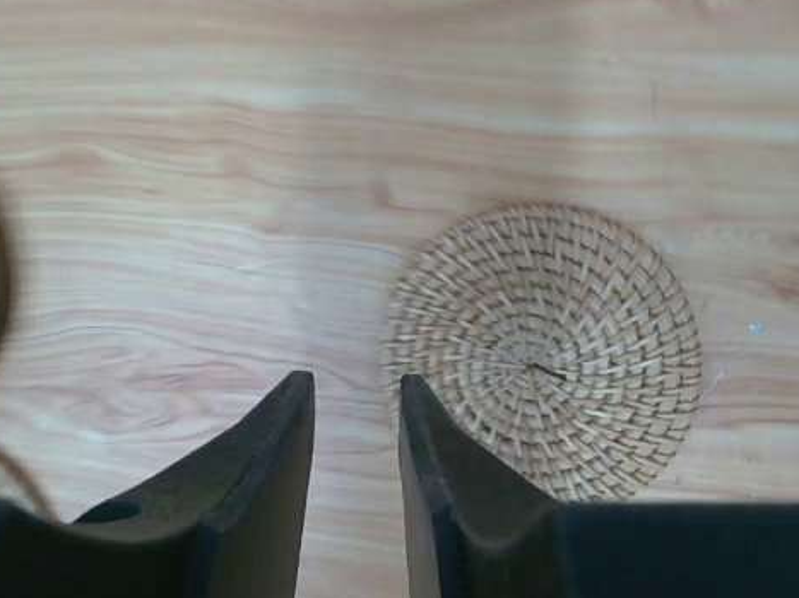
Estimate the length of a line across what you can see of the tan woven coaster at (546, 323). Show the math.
True span ≈ 9.7 cm
Edges: (405, 270), (692, 413)
Span in pixels = √((692 − 405)² + (413 − 270)²) = 321 px
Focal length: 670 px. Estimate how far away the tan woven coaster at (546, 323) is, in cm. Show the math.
Depth = focal length × true span / span in pixels = 670 × 9.7 / 321 = 20.2 cm
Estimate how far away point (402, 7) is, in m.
0.204
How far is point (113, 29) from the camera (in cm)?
22.7
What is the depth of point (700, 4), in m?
0.186
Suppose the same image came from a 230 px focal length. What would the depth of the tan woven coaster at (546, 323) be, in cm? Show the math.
Depth = focal length × true span / span in pixels = 230 × 9.7 / 321 = 7.0 cm
